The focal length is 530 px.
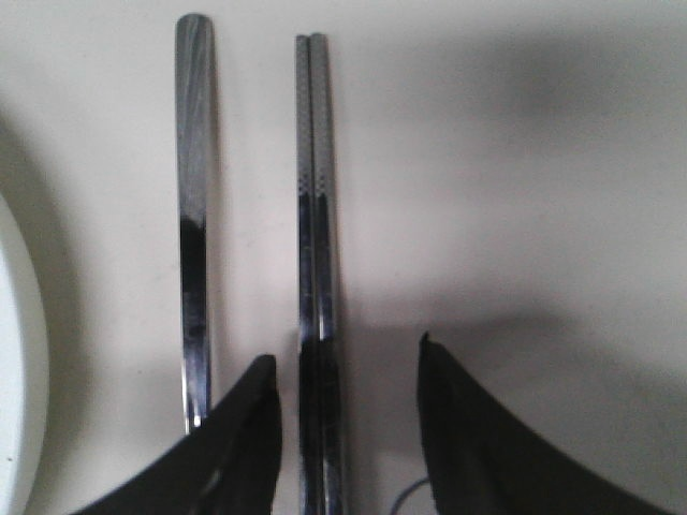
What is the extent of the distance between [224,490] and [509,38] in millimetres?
115

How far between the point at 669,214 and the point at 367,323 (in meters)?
0.074

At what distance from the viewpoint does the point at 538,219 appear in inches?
4.94

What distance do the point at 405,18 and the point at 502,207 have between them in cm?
5.2

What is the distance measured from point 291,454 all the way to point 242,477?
0.058m

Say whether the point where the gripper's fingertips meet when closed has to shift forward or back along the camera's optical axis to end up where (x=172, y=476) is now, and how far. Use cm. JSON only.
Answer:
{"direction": "back", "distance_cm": 4.6}

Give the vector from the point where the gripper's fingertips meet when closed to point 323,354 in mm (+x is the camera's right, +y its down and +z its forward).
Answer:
(-7, -5, 13)

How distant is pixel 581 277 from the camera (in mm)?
124

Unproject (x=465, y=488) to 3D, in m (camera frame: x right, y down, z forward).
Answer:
(0.019, 0.036, 0.079)

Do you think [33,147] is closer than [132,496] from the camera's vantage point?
No

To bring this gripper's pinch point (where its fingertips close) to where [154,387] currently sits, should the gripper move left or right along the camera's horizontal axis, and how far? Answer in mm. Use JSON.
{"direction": "left", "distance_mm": 51}

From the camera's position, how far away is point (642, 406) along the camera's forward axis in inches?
4.77

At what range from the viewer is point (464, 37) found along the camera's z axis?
0.129 metres

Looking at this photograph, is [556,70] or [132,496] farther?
[556,70]

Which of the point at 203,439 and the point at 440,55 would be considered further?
the point at 440,55

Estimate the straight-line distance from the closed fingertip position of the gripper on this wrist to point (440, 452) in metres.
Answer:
0.027

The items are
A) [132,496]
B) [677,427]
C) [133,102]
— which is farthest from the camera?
[133,102]

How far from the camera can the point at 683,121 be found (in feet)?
0.399

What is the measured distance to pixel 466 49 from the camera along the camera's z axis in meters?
0.129

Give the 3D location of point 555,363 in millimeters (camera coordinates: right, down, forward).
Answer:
(50, 28, 124)

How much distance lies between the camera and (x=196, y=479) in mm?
69

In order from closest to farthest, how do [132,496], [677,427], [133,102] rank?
[132,496] → [677,427] → [133,102]

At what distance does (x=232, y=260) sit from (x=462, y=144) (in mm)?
64

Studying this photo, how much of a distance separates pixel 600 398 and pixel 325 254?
72 mm

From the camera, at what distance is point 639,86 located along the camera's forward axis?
12.3 cm

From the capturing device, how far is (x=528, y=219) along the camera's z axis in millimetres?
126

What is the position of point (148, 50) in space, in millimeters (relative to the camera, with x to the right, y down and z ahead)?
(-50, -51, 140)
